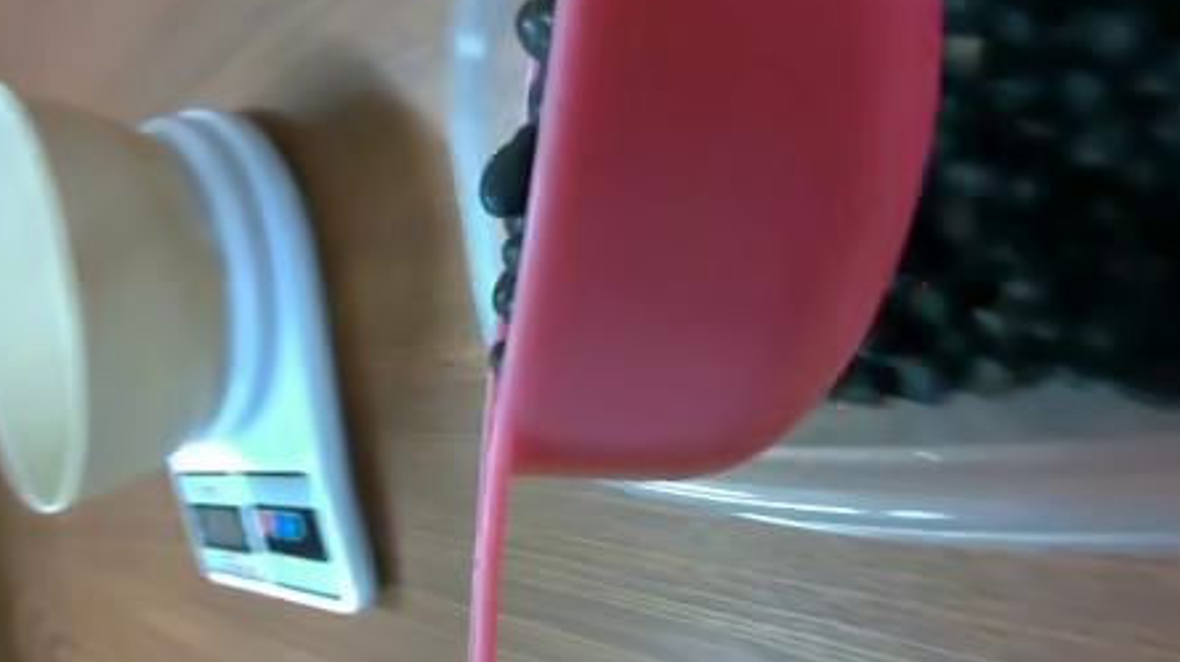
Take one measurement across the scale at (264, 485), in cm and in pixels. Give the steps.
Actual size ≈ 21.3 cm
Edges: (197, 112), (286, 599)
Size in pixels = √((286 - 197)² + (599 - 112)²) = 495 px
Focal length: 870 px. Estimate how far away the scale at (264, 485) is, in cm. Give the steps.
Distance = focal length · actual size / size in pixels = 870 · 21.3 / 495 = 37.4 cm
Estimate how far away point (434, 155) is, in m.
0.289
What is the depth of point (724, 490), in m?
0.225
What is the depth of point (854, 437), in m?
0.195
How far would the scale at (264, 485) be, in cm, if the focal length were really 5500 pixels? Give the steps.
Distance = focal length · actual size / size in pixels = 5500 · 21.3 / 495 = 236.7 cm
